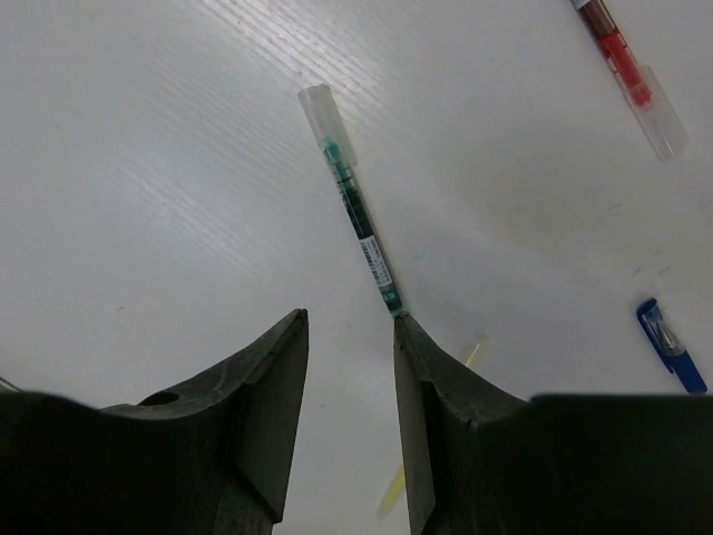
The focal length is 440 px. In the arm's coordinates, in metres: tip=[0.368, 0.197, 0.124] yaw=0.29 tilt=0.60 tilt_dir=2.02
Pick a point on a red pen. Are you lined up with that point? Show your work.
Red pen: pixel (652, 108)
Spot straight below the gripper: (376, 251)
Gap right in the image ≈ 0.134 m
Gap up in the image ≈ 0.075 m
Image right, in the arm's axes = (cos(yaw), sin(yaw)) = (cos(0.29), sin(0.29)) = (0.958, 0.286)
Image up, in the arm's axes = (-sin(yaw), cos(yaw)) = (-0.286, 0.958)
Move = gap right × image right + gap up × image up = 0.134 × (0.958, 0.286) + 0.075 × (-0.286, 0.958) = (0.107, 0.110) m
Goal = tip + move = (0.368, 0.197) + (0.107, 0.110) = (0.475, 0.307) m
Distance to move = √(0.107² + 0.110²) = 0.153 m
Lined up (within 0.02 m)? 0.153 ≥ 0.02, so no
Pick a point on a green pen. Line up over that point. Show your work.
Green pen: pixel (318, 103)
Spot straight below the gripper: (376, 251)
Gap right in the image ≈ -0.032 m
Gap up in the image ≈ 0.077 m
Image right, in the arm's axes = (cos(yaw), sin(yaw)) = (cos(0.29), sin(0.29)) = (0.958, 0.286)
Image up, in the arm's axes = (-sin(yaw), cos(yaw)) = (-0.286, 0.958)
Move = gap right × image right + gap up × image up = -0.032 × (0.958, 0.286) + 0.077 × (-0.286, 0.958) = (-0.053, 0.065) m
Goal = tip + move = (0.368, 0.197) + (-0.053, 0.065) = (0.315, 0.262) m
Distance to move = √((-0.053)² + 0.065²) = 0.084 m
Lined up before the move (within 0.02 m)? 0.084 ≥ 0.02, so no
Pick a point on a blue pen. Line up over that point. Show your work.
Blue pen: pixel (670, 348)
Spot straight below the gripper: (376, 251)
Gap right in the image ≈ 0.166 m
Gap up in the image ≈ -0.053 m
Image right, in the arm's axes = (cos(yaw), sin(yaw)) = (cos(0.29), sin(0.29)) = (0.958, 0.286)
Image up, in the arm's axes = (-sin(yaw), cos(yaw)) = (-0.286, 0.958)
Move = gap right × image right + gap up × image up = 0.166 × (0.958, 0.286) + (-0.053) × (-0.286, 0.958) = (0.174, -0.003) m
Goal = tip + move = (0.368, 0.197) + (0.174, -0.003) = (0.542, 0.194) m
Distance to move = √(0.174² + (-0.003)²) = 0.174 m
Lined up before the move (within 0.02 m)? 0.174 ≥ 0.02, so no
